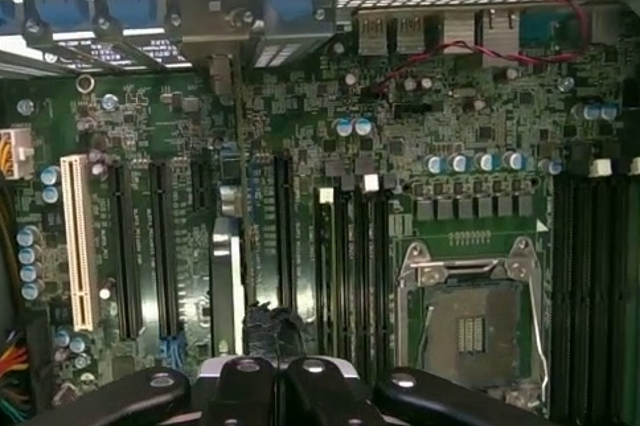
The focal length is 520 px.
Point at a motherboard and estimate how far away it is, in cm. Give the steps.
Location: (423, 211)
Edge pixels: (16, 195), (635, 218)
Apparent span = sqrt((635 - 16)**2 + (218 - 195)**2) = 619 px
Physical span ~ 31.7 cm
Distance = focal length * physical span / apparent span = 520 * 31.7 / 619 = 26.6 cm
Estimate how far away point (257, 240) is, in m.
0.264
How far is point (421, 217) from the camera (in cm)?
26.3
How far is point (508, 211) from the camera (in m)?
0.261
